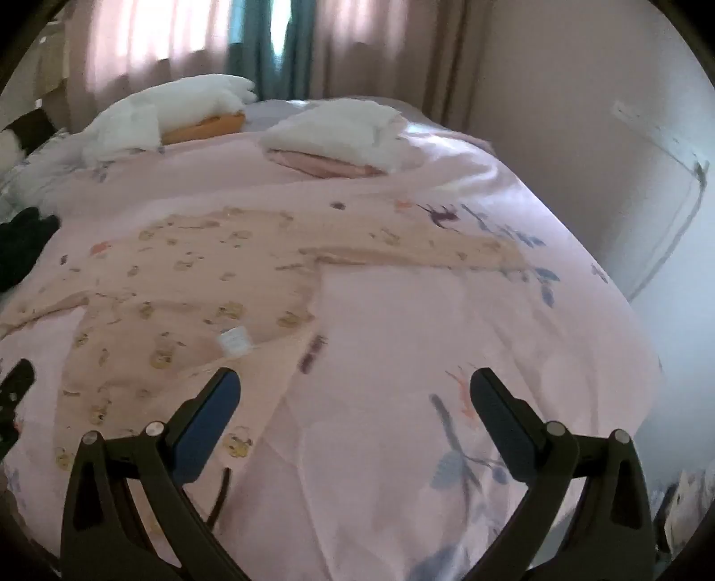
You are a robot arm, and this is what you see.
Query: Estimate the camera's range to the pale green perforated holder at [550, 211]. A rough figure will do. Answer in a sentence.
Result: This photo doesn't show any pale green perforated holder.
Query: Can you measure the surface at [150, 279] to the surface at [461, 424]? A rough figure will do. Answer in a sentence.
Result: It's about 16 inches.
Query: Do you have the bedspread in sight?
Result: Yes
Query: Which one is deeper in the image, the surface at [334, 522] or the surface at [519, 138]? Answer in a sentence.
Result: My answer is the surface at [519, 138].
